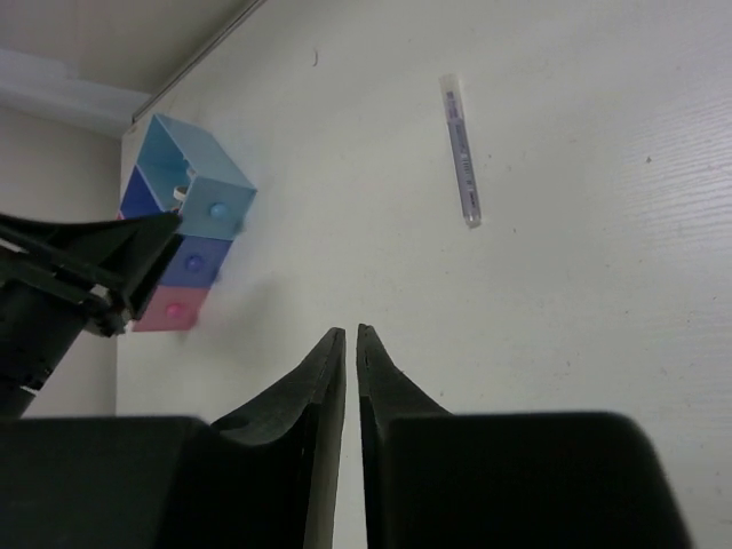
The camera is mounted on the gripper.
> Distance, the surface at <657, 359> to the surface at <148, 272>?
36.3cm
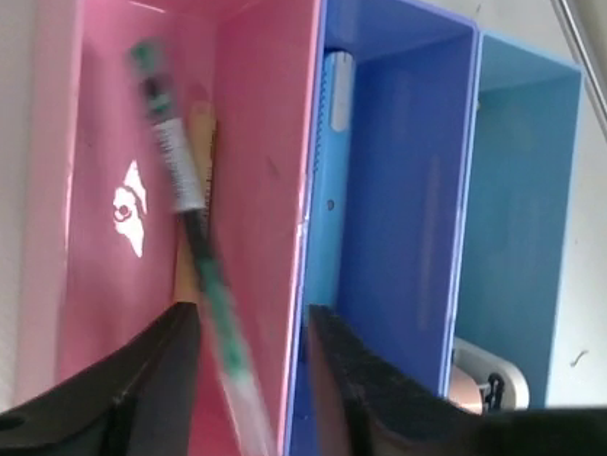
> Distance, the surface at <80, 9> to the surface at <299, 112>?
7.1cm
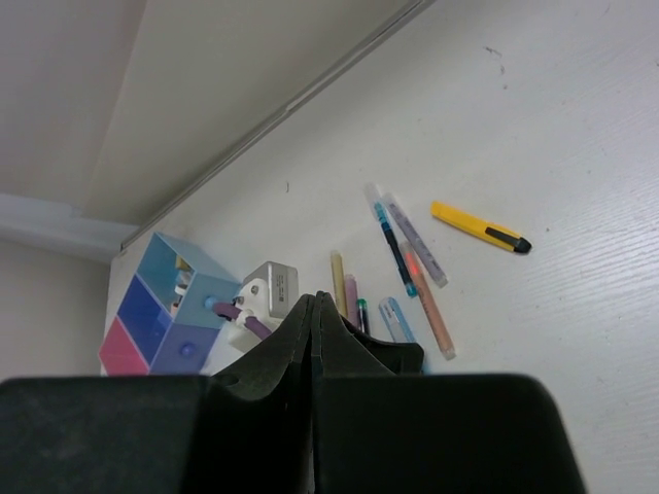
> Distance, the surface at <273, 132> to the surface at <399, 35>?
22.8cm
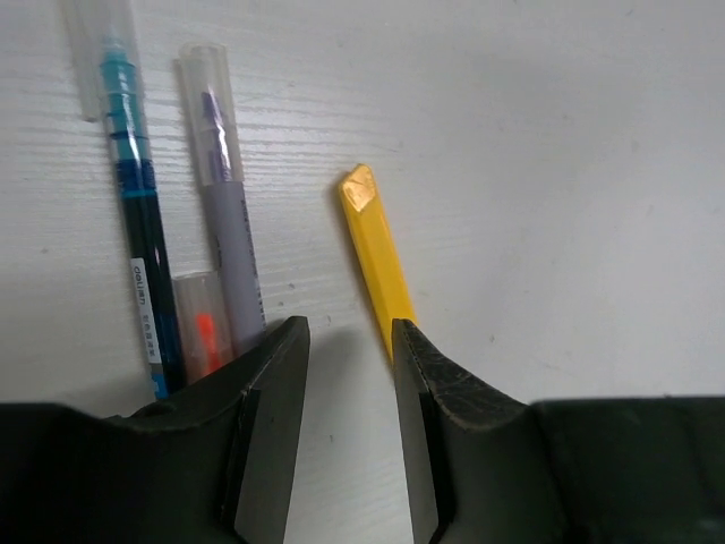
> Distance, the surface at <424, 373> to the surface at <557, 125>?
17.3cm
